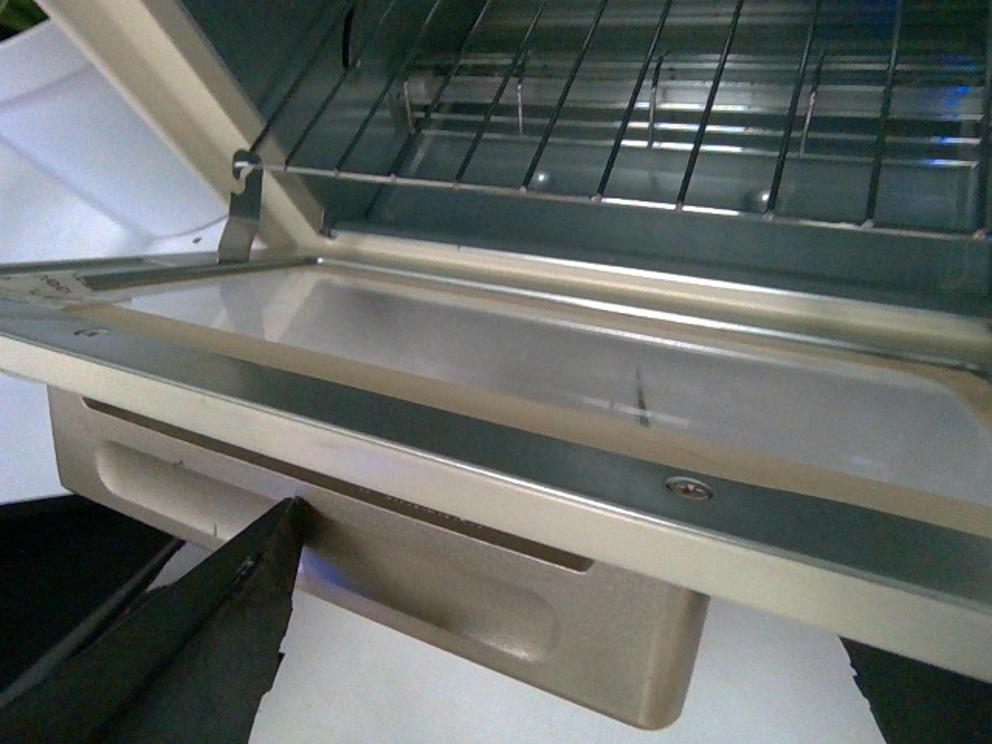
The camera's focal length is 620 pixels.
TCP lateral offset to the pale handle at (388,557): left 0.025 m
